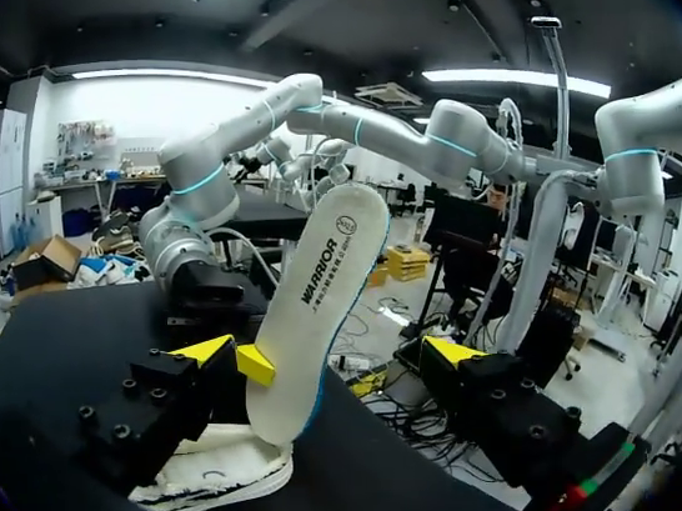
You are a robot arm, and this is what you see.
Tell which is farther away: the point at (289, 158) or the point at (349, 36).

The point at (349, 36).

Which one's nearer, the point at (305, 26) or the point at (341, 174)?

The point at (341, 174).

Of the point at (422, 84) and the point at (417, 285), which has the smaller depth?

The point at (417, 285).

Determine whether the point at (244, 84) is located at a distance greater than 2 m from the camera.

Yes.

